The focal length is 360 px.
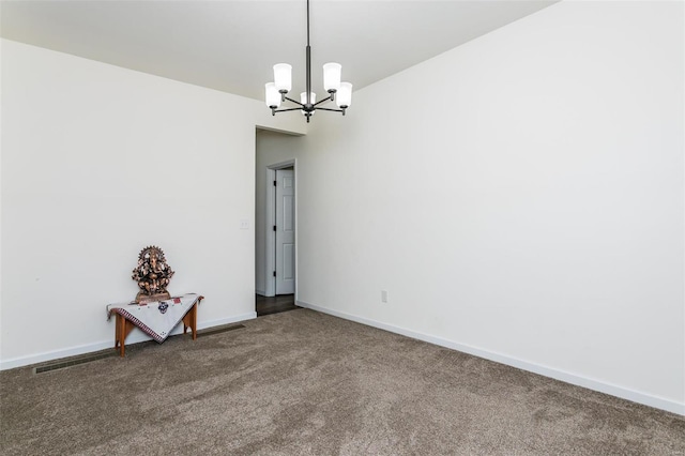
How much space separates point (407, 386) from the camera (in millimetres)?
2566

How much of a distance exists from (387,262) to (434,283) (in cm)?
62

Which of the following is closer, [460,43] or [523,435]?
[523,435]

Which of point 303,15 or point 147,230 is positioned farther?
point 147,230

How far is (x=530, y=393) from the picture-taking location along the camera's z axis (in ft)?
8.05

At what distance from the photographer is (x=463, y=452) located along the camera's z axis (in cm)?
183

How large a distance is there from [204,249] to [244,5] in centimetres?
258

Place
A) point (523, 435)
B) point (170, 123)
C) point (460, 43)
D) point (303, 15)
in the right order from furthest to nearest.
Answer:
point (170, 123) → point (460, 43) → point (303, 15) → point (523, 435)

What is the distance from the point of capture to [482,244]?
3111 mm

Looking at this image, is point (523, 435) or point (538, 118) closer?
point (523, 435)

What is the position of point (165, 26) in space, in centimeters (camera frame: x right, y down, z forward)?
(-142, -162, 286)

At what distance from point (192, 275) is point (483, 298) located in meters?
3.07

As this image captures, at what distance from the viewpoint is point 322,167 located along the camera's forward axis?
479 centimetres

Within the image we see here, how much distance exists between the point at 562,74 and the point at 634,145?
72 cm

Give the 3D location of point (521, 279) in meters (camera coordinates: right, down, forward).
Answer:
(1.44, 0.42, 2.87)

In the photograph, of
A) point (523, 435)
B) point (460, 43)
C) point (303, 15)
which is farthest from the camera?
point (460, 43)

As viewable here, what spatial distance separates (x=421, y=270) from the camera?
3.61 m

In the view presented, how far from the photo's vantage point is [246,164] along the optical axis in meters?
4.48

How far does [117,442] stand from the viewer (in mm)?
1920

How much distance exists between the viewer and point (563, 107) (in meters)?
2.62

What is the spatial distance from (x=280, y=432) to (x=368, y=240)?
2469 mm

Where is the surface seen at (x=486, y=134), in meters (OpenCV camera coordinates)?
(1.24, -0.81, 3.07)

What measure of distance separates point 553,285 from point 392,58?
2477 millimetres
